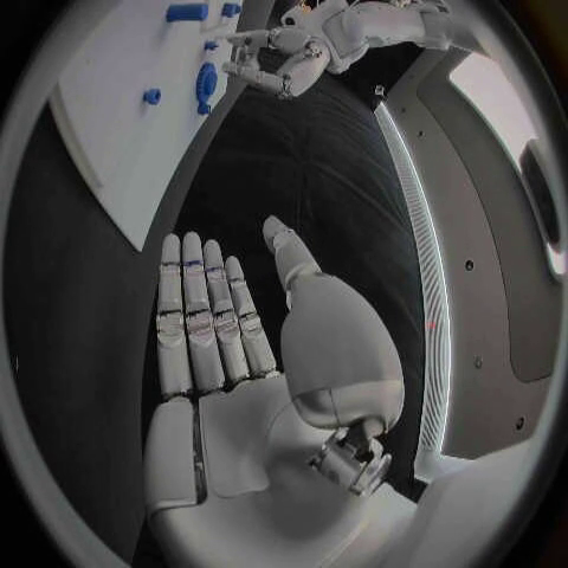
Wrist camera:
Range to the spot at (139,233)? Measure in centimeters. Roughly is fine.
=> approx. 17 centimeters
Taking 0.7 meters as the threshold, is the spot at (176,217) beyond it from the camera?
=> no
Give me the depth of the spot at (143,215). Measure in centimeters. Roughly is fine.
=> approx. 17 centimeters
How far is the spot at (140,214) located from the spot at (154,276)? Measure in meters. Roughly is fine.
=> approx. 0.13 meters
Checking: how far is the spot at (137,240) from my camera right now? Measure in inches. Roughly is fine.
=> approx. 7 inches
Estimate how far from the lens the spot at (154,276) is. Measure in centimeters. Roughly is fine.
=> approx. 26 centimeters
